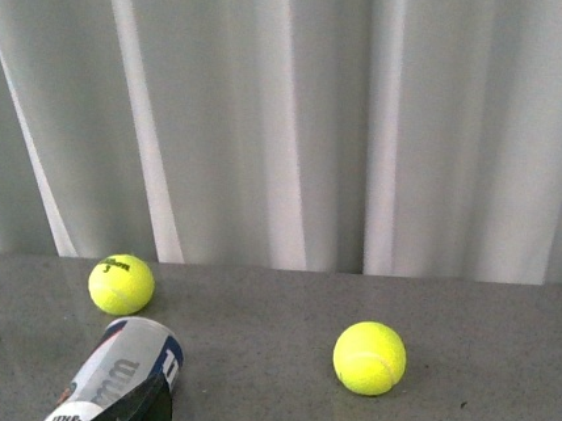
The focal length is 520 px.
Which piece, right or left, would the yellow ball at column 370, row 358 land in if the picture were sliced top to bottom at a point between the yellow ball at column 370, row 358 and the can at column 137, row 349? Right
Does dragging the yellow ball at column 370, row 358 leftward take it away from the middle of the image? No
